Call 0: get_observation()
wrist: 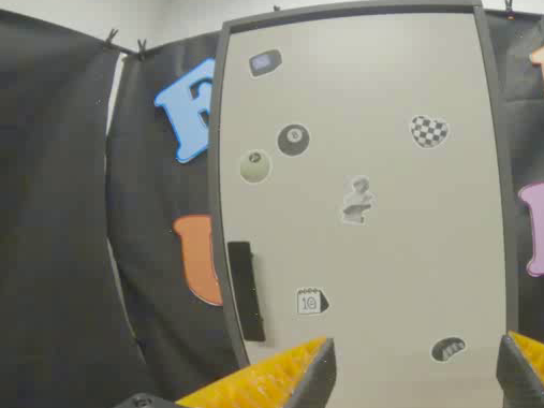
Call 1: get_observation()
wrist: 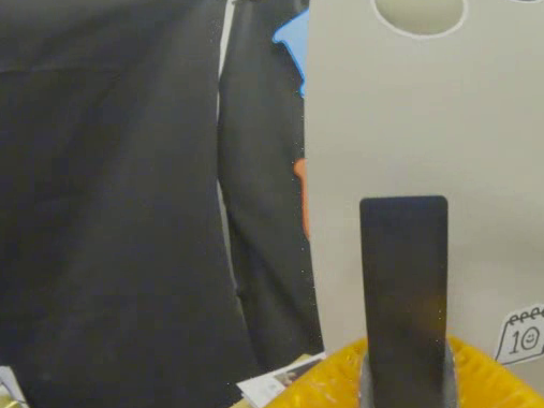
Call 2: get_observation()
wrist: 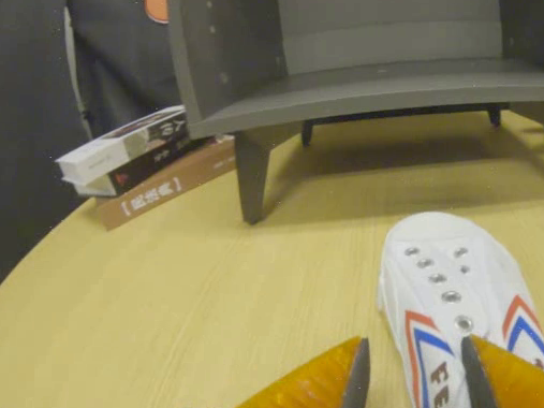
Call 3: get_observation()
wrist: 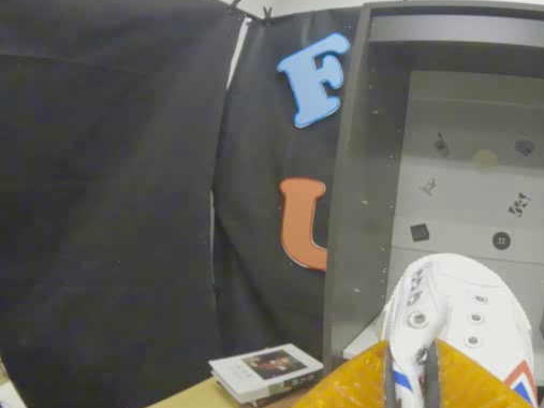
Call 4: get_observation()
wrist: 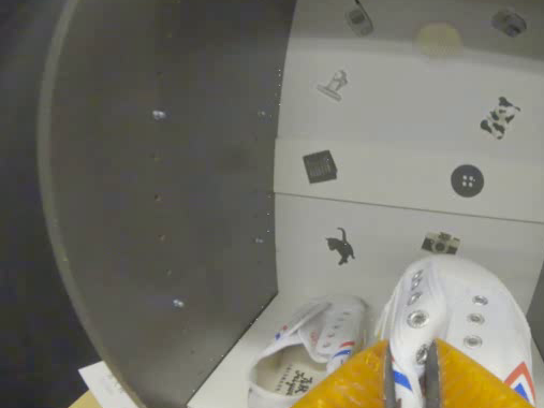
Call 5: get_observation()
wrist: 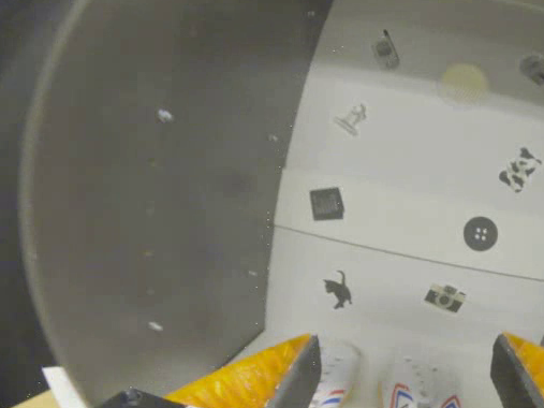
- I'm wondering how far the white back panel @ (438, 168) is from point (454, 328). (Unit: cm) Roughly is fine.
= 20
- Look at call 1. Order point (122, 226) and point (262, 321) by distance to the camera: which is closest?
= point (122, 226)
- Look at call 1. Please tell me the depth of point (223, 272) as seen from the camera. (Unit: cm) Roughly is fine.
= 106
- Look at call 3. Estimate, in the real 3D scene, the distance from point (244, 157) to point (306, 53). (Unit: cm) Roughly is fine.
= 47
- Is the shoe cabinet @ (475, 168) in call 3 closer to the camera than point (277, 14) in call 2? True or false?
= false
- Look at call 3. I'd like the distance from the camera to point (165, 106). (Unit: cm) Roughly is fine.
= 109
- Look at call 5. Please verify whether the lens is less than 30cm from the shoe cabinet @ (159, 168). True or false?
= true
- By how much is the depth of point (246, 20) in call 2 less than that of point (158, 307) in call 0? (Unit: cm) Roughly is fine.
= 68
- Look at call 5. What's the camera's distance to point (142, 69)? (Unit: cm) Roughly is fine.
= 19
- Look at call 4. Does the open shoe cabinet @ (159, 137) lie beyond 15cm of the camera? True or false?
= true
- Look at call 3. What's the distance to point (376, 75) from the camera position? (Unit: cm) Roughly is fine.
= 53
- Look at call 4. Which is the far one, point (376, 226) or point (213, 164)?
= point (376, 226)
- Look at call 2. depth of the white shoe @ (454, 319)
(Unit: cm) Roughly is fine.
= 14
